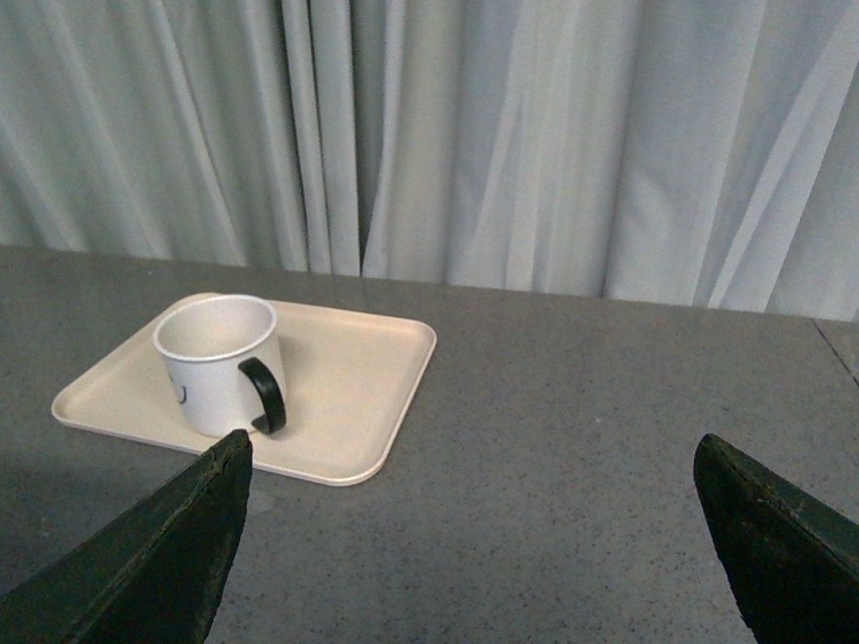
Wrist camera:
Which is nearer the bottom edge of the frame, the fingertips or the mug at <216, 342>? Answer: The fingertips
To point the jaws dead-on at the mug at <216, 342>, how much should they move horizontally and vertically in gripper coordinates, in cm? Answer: Left 19.6cm, then down 17.5cm
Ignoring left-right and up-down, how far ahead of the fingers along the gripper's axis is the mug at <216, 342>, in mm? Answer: 322mm
